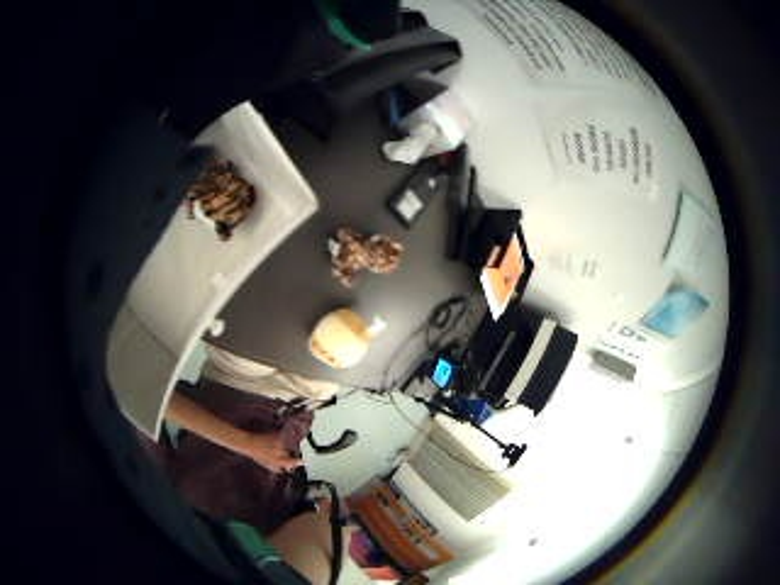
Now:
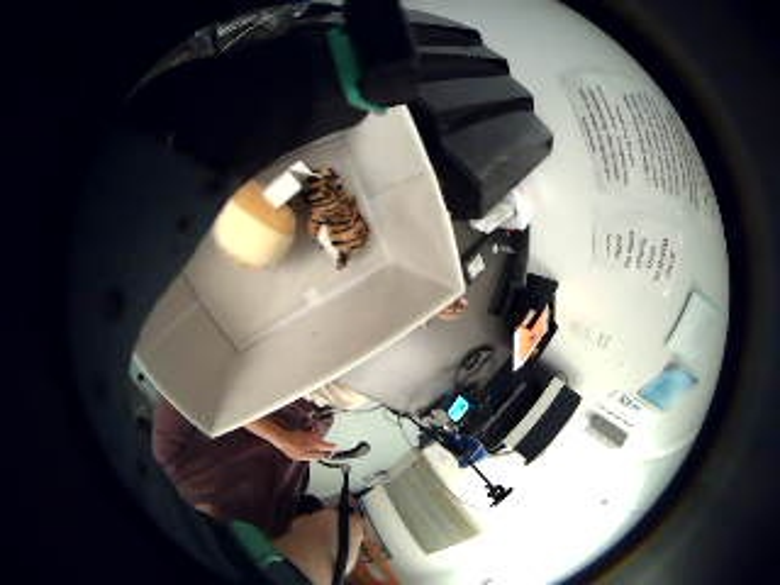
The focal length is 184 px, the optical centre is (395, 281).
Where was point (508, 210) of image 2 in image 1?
[428, 130]
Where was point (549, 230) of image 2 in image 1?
[490, 145]
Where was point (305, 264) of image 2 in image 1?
[201, 247]
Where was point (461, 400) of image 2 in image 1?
[443, 364]
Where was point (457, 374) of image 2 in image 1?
[428, 335]
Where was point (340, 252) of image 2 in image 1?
[216, 222]
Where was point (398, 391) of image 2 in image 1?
[366, 367]
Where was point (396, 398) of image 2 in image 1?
[367, 376]
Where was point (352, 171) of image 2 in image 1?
[227, 140]
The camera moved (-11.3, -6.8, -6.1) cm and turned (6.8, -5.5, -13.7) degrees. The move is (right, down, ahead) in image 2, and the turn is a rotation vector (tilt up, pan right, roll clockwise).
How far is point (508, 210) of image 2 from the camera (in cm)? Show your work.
In image 1: (428, 130)
Lens distortion: too large to triangulate
Depth by eye ≈ 37.9 cm
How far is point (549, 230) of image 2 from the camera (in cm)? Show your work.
In image 1: (490, 145)
Lens distortion: too large to triangulate
Depth by eye ≈ 45.5 cm
